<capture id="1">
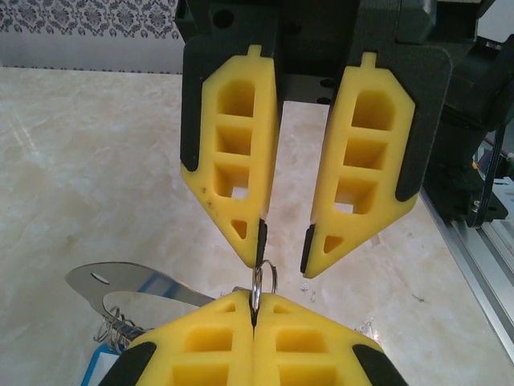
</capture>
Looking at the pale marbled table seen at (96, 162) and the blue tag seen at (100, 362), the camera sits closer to the blue tag.
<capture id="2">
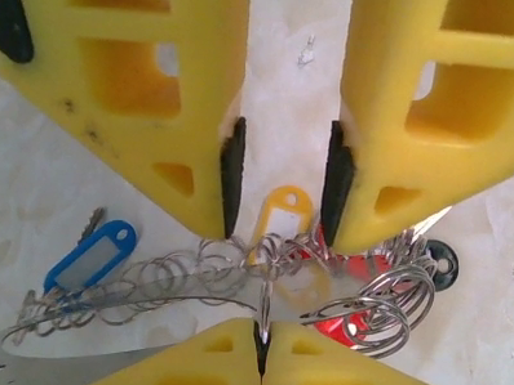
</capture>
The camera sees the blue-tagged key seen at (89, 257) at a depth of 255 millimeters.
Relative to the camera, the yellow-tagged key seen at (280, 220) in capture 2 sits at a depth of 236 millimeters.
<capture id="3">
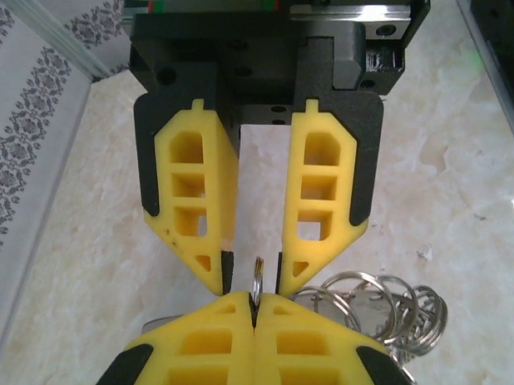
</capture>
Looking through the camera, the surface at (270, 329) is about 71 millimeters away.
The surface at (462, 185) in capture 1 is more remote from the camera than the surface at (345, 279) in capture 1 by 76 millimeters.
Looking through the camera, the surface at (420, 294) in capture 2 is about 219 millimeters away.
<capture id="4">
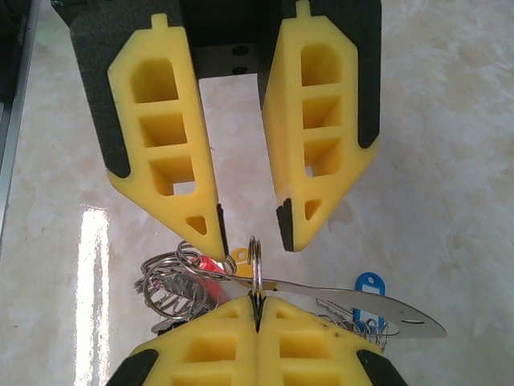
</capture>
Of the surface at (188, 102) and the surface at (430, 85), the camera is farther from the surface at (430, 85).
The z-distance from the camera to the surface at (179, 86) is 78 millimeters.
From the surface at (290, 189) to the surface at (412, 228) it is 229 millimeters.
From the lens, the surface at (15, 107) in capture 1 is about 464 millimeters away.
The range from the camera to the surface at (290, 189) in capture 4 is 88 millimeters.
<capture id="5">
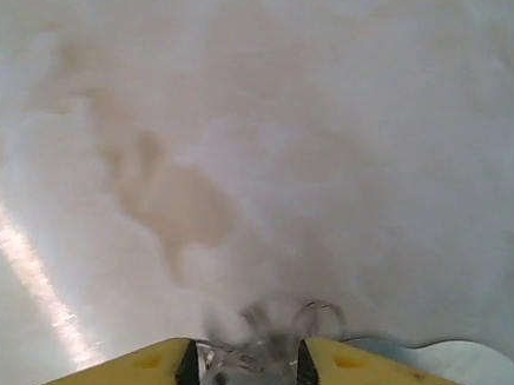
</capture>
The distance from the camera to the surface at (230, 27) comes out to 134 millimeters.
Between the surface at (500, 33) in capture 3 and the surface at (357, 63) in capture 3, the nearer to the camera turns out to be the surface at (357, 63) in capture 3.
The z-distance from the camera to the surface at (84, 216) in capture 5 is 137 millimeters.
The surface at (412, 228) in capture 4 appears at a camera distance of 277 millimeters.
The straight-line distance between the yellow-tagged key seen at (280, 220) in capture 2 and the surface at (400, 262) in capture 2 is 56 millimeters.
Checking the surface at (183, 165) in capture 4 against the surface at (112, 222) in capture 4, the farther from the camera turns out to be the surface at (112, 222) in capture 4.
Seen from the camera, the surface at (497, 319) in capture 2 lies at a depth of 212 millimeters.
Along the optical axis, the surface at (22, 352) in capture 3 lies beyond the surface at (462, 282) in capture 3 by 181 millimeters.
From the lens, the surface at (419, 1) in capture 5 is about 132 millimeters away.
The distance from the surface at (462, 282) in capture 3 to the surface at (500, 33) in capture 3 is 286 millimeters.
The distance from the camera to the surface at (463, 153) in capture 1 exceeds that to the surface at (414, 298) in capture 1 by 94 millimeters.
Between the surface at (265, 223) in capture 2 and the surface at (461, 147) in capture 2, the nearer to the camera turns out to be the surface at (461, 147) in capture 2.
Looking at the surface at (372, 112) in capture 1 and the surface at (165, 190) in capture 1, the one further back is the surface at (165, 190) in capture 1.
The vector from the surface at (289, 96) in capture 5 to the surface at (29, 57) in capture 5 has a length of 79 millimeters.
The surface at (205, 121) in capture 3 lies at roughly 101 millimeters from the camera.
